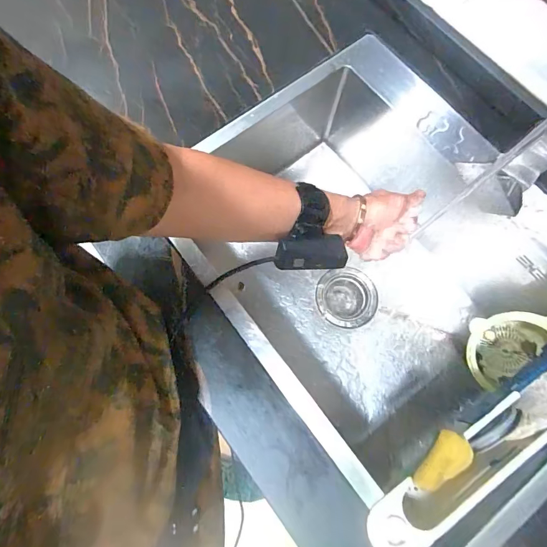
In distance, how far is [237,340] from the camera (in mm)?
472

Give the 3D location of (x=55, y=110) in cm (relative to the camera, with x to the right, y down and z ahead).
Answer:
(-11.9, -8.8, 19.5)

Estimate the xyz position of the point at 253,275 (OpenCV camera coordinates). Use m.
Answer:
(-0.039, 0.003, 0.710)

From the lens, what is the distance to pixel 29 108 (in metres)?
0.179

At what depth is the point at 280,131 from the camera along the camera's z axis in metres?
0.781

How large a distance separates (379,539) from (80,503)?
0.332m

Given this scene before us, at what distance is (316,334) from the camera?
2.286ft

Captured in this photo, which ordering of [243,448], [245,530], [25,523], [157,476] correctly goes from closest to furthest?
1. [25,523]
2. [157,476]
3. [243,448]
4. [245,530]

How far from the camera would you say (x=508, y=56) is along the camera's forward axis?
574 mm

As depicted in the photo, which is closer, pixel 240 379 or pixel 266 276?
pixel 240 379

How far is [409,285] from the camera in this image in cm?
71.8

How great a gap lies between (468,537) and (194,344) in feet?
1.213

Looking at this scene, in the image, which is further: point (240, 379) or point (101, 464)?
point (240, 379)

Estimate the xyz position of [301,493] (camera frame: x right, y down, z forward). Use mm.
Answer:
(31, 249, 450)

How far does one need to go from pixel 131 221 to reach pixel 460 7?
0.629m

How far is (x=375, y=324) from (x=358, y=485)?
30.8 centimetres

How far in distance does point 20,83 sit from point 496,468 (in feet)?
1.892

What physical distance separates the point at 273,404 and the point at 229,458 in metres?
0.879

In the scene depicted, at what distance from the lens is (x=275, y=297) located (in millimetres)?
703

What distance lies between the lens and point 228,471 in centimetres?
119.3

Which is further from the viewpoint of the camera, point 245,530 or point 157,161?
point 245,530

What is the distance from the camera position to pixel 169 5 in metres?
0.598

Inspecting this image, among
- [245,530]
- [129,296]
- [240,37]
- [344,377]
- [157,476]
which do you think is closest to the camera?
[157,476]
